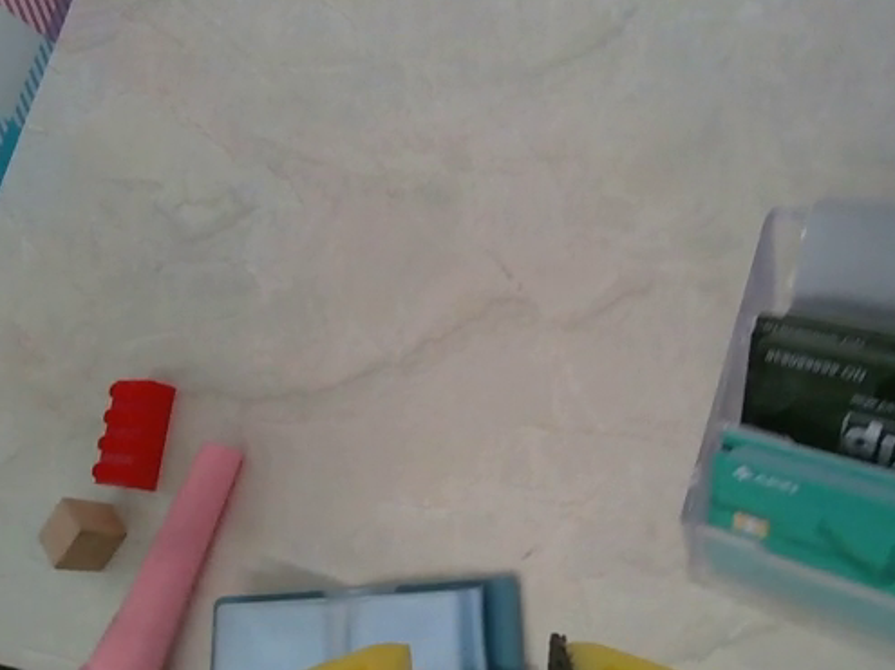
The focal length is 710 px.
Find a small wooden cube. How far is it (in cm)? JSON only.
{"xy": [85, 531], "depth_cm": 39.8}
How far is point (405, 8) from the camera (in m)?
0.405
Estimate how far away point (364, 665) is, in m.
0.082
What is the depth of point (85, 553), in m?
0.407
